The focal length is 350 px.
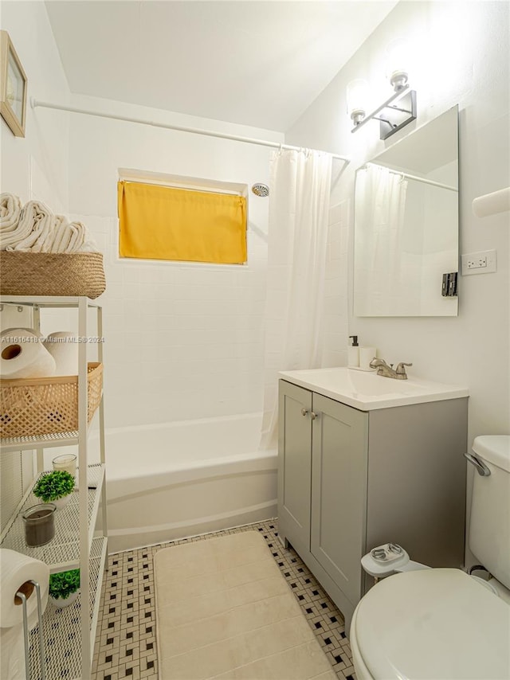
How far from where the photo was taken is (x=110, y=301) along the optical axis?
94.4 inches

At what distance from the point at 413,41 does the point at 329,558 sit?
2.21 m

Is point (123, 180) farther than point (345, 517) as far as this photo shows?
Yes

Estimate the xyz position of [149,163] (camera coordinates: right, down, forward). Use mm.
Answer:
(-747, -1248, 2443)

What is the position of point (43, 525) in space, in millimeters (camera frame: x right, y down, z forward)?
(-639, 562, 1044)

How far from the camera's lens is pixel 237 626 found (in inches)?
50.2

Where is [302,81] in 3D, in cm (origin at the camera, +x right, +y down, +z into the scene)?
(29, -160, 214)

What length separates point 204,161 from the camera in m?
2.57

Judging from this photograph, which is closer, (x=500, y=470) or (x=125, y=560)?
(x=500, y=470)

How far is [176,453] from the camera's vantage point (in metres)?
2.47

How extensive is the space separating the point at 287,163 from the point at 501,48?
3.29ft

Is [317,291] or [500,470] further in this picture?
[317,291]

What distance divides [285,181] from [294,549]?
1.91 meters

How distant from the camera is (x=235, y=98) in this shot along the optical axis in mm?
2311

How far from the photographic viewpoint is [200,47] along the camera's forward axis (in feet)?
6.14

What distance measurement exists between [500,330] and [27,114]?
2.04m

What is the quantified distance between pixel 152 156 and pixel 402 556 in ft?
8.80

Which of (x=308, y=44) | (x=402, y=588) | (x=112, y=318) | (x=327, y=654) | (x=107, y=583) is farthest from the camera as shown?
(x=112, y=318)

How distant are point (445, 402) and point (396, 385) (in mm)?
251

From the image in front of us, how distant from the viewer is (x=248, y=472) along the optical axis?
1852 millimetres

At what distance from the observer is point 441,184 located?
142 cm

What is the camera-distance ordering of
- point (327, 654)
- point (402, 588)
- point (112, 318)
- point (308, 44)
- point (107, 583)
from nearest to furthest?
point (402, 588), point (327, 654), point (107, 583), point (308, 44), point (112, 318)

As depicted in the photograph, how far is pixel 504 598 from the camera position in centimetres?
91
